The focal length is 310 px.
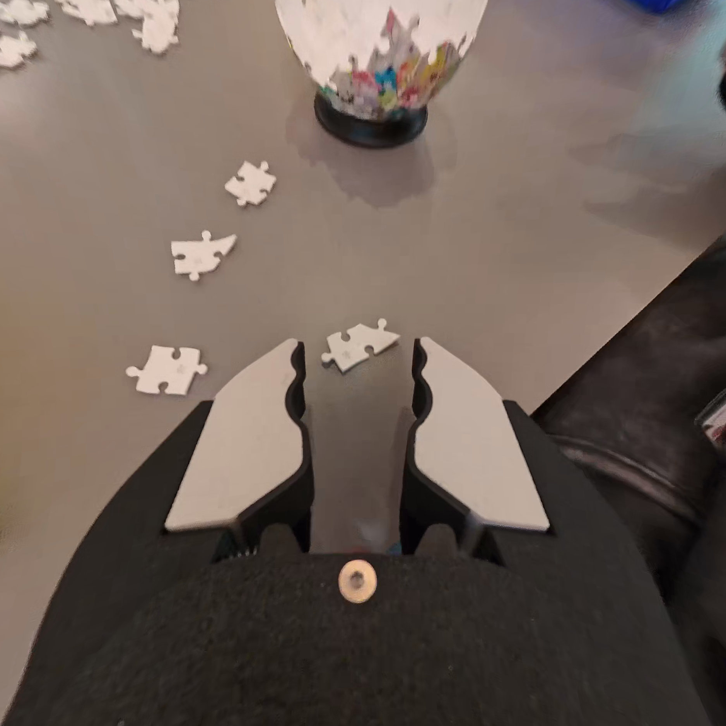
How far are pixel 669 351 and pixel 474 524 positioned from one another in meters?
0.260

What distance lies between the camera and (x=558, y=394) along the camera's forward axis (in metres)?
0.235

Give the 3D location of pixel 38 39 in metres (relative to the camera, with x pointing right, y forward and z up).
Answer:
(-0.263, 0.253, 0.262)

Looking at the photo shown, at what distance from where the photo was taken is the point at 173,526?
0.060 m

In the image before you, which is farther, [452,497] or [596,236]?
[596,236]

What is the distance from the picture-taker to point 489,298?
0.206 m

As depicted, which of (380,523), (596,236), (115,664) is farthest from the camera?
(596,236)

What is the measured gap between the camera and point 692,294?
0.239 metres

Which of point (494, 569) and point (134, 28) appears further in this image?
point (134, 28)

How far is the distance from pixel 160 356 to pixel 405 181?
20.5 cm

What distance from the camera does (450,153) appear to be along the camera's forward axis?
24.5cm

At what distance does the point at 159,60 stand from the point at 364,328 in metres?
0.287

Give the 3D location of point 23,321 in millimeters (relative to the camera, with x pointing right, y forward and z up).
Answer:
(-197, 180, 24)

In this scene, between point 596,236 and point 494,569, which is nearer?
point 494,569

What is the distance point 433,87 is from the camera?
0.648 feet

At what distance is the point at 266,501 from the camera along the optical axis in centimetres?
6.4

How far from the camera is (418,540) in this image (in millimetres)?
162

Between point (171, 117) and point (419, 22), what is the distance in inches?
7.49

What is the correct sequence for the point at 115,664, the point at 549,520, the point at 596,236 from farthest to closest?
1. the point at 596,236
2. the point at 549,520
3. the point at 115,664

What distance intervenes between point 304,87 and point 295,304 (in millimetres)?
198

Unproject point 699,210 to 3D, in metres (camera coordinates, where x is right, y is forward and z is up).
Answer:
(0.260, 0.241, 0.117)

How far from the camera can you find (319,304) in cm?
19.6

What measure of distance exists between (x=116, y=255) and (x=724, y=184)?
456 millimetres
